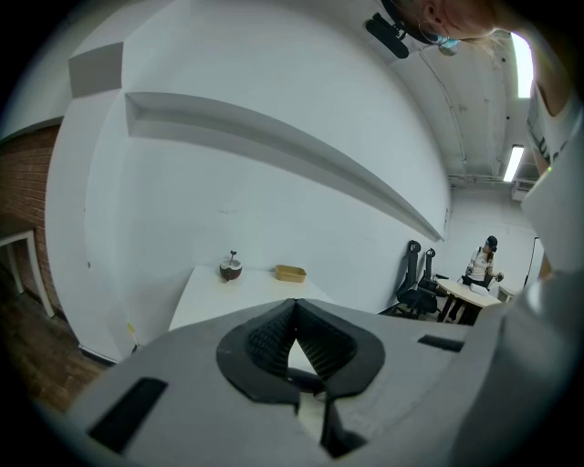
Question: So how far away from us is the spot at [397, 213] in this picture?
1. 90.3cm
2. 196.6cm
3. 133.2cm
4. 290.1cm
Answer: 3

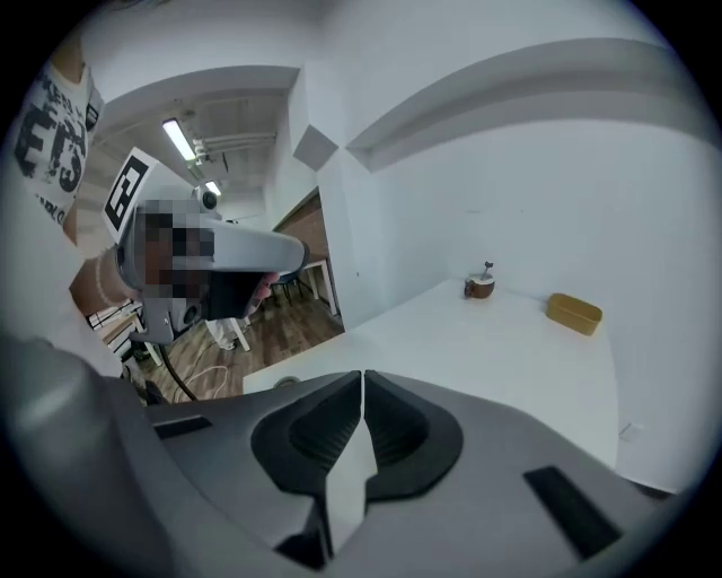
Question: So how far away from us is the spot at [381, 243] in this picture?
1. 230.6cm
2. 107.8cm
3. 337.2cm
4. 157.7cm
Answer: 2

